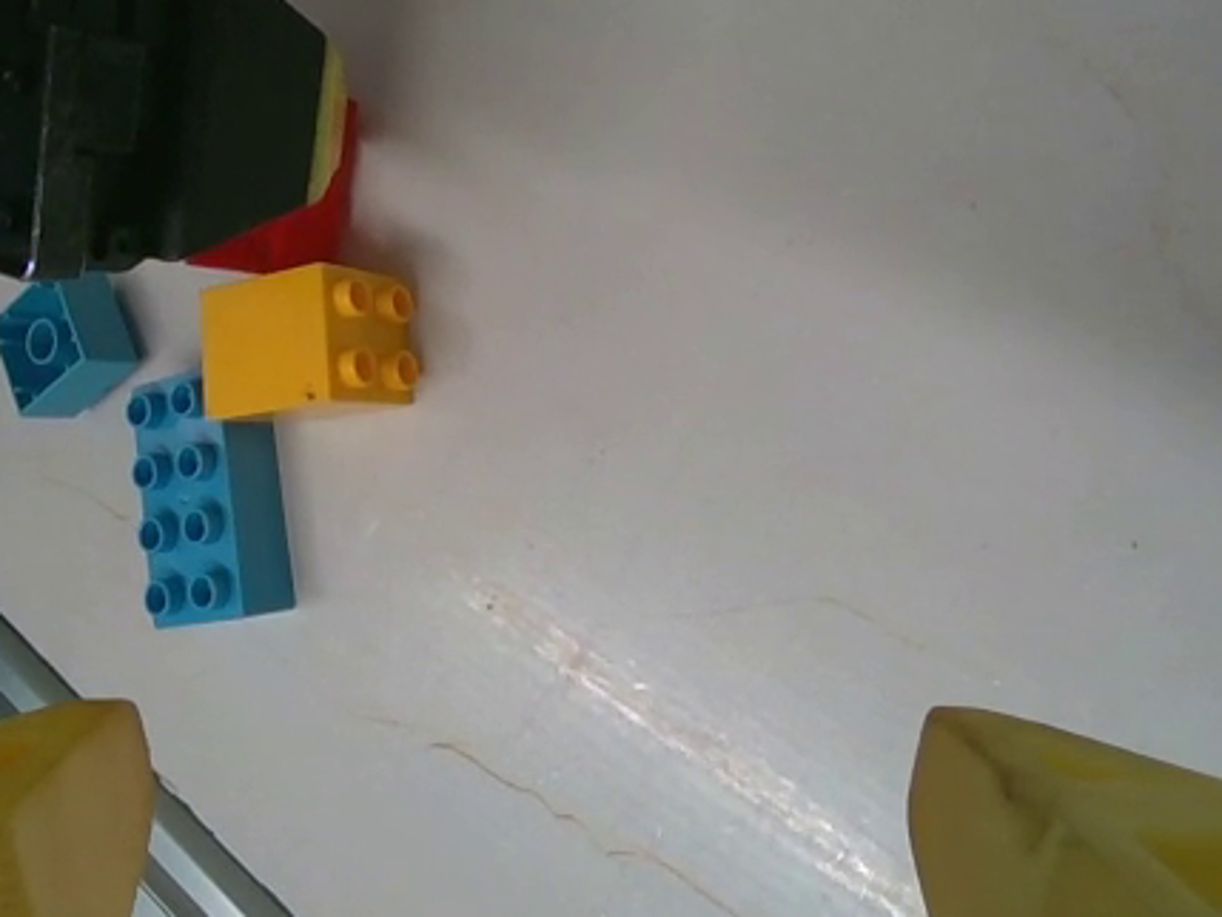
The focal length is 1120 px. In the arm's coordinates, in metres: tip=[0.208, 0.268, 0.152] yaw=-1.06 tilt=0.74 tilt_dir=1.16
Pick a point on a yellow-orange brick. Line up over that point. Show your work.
Yellow-orange brick: at (303, 337)
Going straight down, the gripper lands at: (885, 597)
Error right in the picture ≈ -0.120 m
Error up in the picture ≈ 0.054 m
Picture right, in the arm's axes = (cos(yaw), sin(yaw)) = (cos(-1.06), sin(-1.06)) = (0.489, -0.872)
Picture up, in the arm's axes = (-sin(yaw), cos(yaw)) = (0.872, 0.489)
Move = error right · picture right + error up · picture up = -0.120 · (0.489, -0.872) + 0.054 · (0.872, 0.489) = (-0.012, 0.131) m
Target = tip + move = (0.208, 0.268) + (-0.012, 0.131) = (0.196, 0.399) m
Distance to move = √((-0.012)² + 0.131²) = 0.132 m
Lined up to begin with (within 0.02 m)? 0.132 ≥ 0.02, so no
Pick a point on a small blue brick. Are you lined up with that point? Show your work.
Small blue brick: at (209, 474)
Going straight down, the gripper lands at: (885, 597)
Error right in the picture ≈ -0.160 m
Error up in the picture ≈ 0.023 m
Picture right, in the arm's axes = (cos(yaw), sin(yaw)) = (cos(-1.06), sin(-1.06)) = (0.489, -0.872)
Picture up, in the arm's axes = (-sin(yaw), cos(yaw)) = (0.872, 0.489)
Move = error right · picture right + error up · picture up = -0.160 · (0.489, -0.872) + 0.023 · (0.872, 0.489) = (-0.058, 0.151) m
Target = tip + move = (0.208, 0.268) + (-0.058, 0.151) = (0.150, 0.419) m
Distance to move = √((-0.058)² + 0.151²) = 0.162 m
Lined up (within 0.02 m)? 0.162 ≥ 0.02, so no
